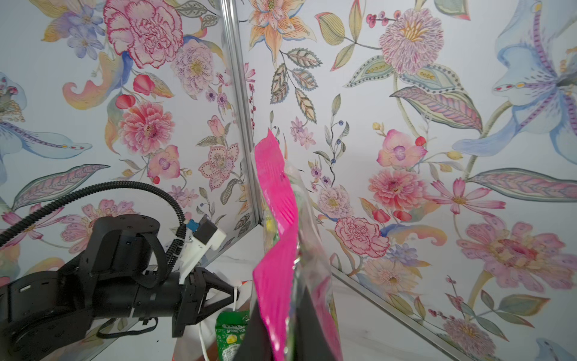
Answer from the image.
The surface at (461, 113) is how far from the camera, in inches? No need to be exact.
~14 in
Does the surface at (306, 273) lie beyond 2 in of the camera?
yes
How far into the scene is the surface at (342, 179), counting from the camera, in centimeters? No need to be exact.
~57 cm
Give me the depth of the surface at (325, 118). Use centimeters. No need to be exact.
~53 cm
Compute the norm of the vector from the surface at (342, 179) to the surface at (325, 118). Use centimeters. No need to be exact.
~17 cm
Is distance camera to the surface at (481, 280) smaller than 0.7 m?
yes
